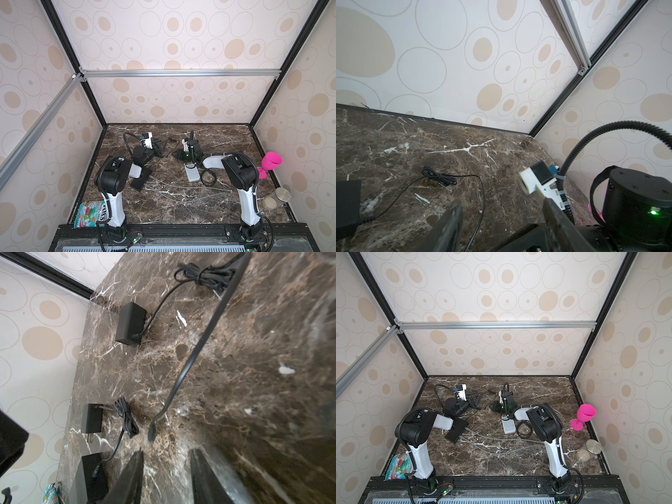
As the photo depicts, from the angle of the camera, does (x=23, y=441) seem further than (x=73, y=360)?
No

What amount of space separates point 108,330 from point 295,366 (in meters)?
0.33

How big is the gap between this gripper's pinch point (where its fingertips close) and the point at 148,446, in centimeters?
7.2

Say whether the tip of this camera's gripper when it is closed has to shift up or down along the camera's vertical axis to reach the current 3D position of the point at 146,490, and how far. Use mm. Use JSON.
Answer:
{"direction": "down", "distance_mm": 63}

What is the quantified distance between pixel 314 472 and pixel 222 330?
9.6cm

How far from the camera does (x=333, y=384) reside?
0.07m

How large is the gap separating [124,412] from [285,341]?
16.7 centimetres

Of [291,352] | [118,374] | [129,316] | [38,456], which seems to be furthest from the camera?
[38,456]

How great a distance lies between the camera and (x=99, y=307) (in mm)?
391

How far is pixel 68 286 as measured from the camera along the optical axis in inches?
19.35

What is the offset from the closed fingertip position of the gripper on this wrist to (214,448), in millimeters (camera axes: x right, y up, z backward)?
(36, 0, -12)

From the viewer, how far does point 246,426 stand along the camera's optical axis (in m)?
0.09

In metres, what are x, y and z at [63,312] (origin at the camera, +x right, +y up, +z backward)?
(-0.380, 0.223, -0.509)

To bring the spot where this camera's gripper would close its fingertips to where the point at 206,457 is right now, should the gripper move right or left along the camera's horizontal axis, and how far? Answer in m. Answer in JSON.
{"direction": "right", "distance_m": 0.031}

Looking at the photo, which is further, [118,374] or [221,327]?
[118,374]

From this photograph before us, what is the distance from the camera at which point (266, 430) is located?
86mm

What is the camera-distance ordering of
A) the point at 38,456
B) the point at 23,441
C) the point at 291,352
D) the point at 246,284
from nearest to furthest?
the point at 291,352 → the point at 246,284 → the point at 23,441 → the point at 38,456

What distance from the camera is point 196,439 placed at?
0.388 ft

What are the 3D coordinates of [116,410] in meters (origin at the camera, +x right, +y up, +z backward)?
(-0.072, -0.043, -0.200)

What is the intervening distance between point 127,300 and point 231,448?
0.895ft

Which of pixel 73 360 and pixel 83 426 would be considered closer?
pixel 83 426

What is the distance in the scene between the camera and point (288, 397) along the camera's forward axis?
80mm

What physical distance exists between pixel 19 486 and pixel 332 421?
75.1 centimetres

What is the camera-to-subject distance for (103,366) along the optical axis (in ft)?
0.99

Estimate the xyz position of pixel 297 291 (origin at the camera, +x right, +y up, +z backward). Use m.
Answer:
(0.077, 0.048, -0.084)

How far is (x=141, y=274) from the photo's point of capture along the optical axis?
9.33 inches

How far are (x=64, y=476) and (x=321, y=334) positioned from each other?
1.823 feet
